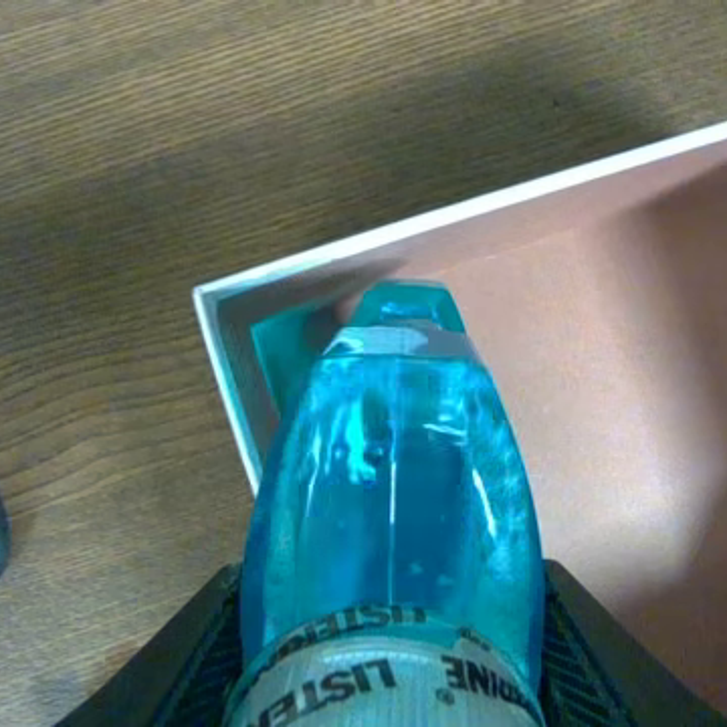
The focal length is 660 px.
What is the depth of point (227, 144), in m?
0.240
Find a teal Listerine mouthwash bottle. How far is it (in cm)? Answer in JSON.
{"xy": [386, 485], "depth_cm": 7.8}
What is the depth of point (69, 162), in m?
0.236
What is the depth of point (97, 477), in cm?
23.1
